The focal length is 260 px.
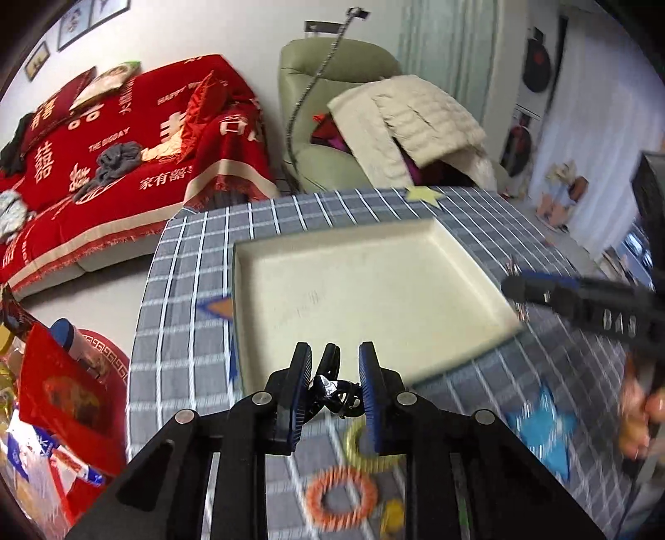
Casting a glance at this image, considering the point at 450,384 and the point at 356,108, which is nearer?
the point at 450,384

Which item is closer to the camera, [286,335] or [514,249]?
[286,335]

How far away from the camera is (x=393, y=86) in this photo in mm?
653

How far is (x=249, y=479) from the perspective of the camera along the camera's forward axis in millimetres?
44

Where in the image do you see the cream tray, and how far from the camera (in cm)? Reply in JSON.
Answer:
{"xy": [353, 290], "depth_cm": 27.7}

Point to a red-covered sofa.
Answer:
[104, 165]

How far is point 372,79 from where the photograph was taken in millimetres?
1017

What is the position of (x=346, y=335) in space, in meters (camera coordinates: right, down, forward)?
(0.010, 0.048, 0.238)

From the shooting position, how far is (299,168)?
0.753 metres

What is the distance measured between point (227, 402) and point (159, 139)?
143.6cm

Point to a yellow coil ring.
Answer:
(353,446)

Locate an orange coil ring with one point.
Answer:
(341, 496)

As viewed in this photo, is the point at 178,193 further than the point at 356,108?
Yes

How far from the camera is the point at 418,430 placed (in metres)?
0.061

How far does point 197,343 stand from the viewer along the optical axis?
0.726 feet

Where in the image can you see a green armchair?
(314, 93)

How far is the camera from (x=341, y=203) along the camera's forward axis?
16.24 inches

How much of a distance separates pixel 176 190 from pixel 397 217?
31.39 inches

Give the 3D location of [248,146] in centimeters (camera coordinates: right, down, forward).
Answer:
(-29.1, -46.0, 73.2)

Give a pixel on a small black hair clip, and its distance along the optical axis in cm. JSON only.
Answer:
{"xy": [332, 384], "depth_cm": 10.7}

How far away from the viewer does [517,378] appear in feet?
0.677

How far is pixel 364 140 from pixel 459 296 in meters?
0.602

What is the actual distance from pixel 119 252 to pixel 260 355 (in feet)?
3.548
